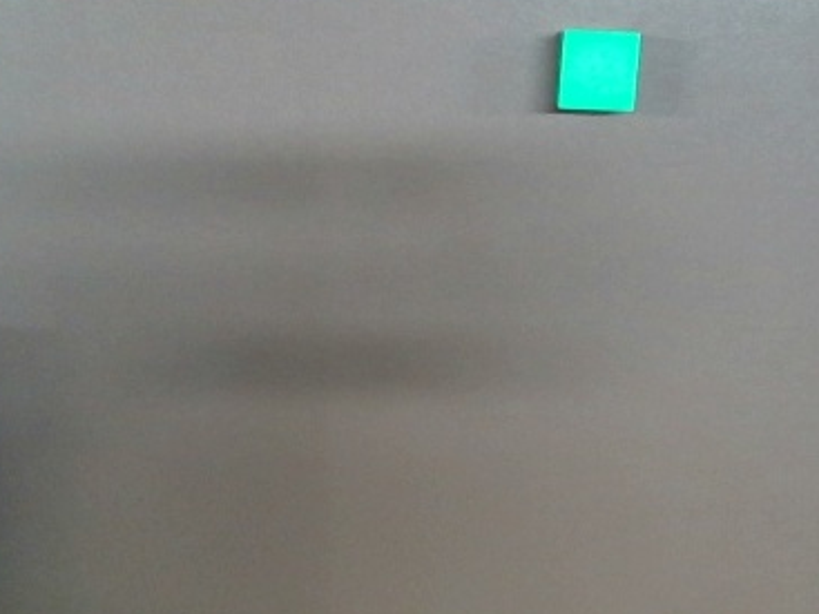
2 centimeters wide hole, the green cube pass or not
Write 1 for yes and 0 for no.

0

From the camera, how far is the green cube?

About 39.9 centimeters

